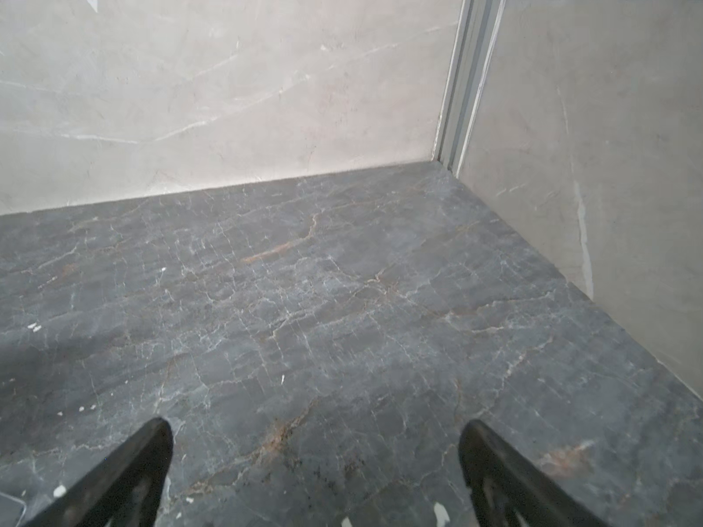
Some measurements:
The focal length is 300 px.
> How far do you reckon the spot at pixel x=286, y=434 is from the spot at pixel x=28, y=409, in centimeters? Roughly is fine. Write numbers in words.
Eighteen centimetres
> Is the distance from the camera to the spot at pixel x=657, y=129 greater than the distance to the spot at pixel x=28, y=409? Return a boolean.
True
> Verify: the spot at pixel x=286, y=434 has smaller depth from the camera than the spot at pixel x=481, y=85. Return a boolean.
True
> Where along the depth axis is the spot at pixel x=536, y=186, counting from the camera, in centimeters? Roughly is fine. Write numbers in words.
Thirty-eight centimetres
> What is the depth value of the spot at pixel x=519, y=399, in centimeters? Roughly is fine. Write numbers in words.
Twenty centimetres
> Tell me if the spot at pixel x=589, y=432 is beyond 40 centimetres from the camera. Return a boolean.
False
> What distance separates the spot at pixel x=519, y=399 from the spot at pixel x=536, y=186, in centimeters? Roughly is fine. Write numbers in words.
Twenty-six centimetres
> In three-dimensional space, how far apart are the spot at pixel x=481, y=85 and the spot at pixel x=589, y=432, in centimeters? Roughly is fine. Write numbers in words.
Forty centimetres
